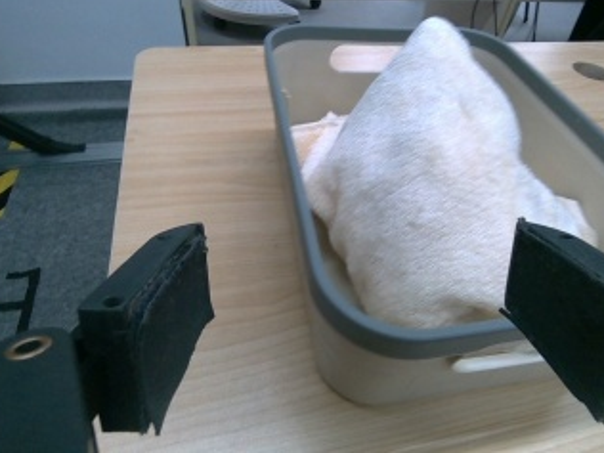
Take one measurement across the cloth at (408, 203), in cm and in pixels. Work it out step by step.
Real span ≈ 11.1 cm
Edges: (337, 251), (518, 130)
Span in pixels = √((518 - 337)² + (251 - 130)²) = 218 px
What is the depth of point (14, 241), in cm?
97.9
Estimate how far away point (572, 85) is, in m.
0.49
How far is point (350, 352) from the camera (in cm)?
16.9
